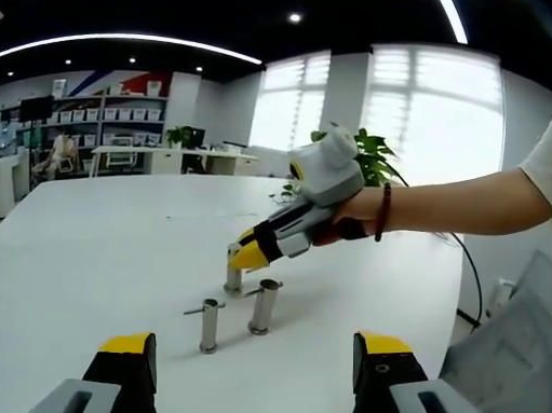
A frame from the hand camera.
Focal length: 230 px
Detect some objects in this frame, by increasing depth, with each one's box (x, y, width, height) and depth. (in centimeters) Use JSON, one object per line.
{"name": "metal cylinder", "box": [200, 299, 19, 55], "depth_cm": 20.5}
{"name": "dark red bracelet", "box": [375, 182, 16, 60], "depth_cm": 21.4}
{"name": "metal cylinder", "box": [248, 279, 33, 56], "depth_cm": 22.5}
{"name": "metal cylinder", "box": [224, 244, 18, 53], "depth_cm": 30.5}
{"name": "white desk", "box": [90, 146, 167, 31], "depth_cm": 266.7}
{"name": "white window blind", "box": [250, 51, 81, 101], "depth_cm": 326.7}
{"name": "white storage bin", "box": [86, 109, 13, 13], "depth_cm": 342.3}
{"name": "white storage bin", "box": [118, 108, 15, 13], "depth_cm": 382.4}

